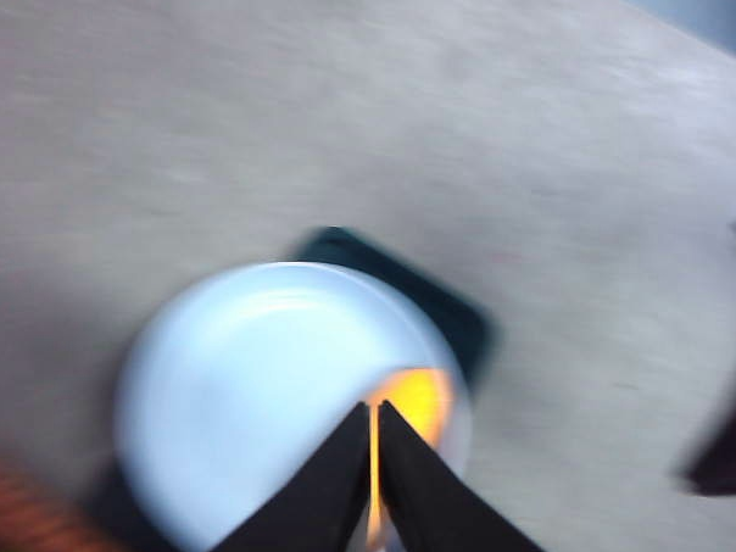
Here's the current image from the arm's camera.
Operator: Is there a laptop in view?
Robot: No, there is no laptop in view.
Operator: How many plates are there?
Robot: There is one plate.
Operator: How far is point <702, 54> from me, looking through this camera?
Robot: approx. 0.680 metres
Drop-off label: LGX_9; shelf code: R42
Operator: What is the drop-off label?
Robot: LGX_9
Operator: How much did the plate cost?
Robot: The photo can't show what the plate cost.
